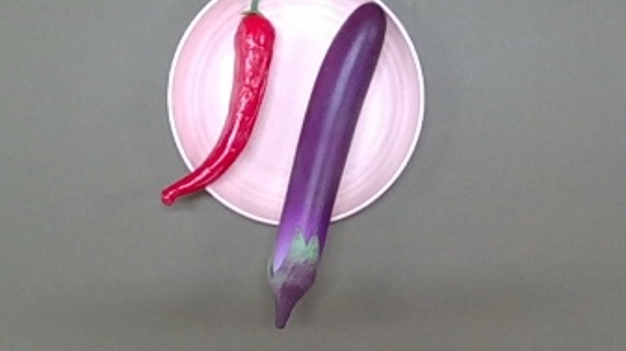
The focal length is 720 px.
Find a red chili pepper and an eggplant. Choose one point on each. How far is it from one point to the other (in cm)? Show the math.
Red chili pepper: pixel (257, 36), depth ≈ 55.3 cm
Eggplant: pixel (352, 56), depth ≈ 53.6 cm
Offset in the image plane ≈ 7.5 cm
Depth offset = 55.3 - 53.6 = 1.7 cm
Straight-line distance = sqrt(offset in the image plane^2 + depth offset^2) = sqrt(7.5^2 + 1.7^2) = 7.7 cm
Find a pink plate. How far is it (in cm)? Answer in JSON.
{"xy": [307, 4], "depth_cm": 56.7}
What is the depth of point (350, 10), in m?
0.564
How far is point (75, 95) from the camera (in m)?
0.578
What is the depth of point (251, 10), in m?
0.563
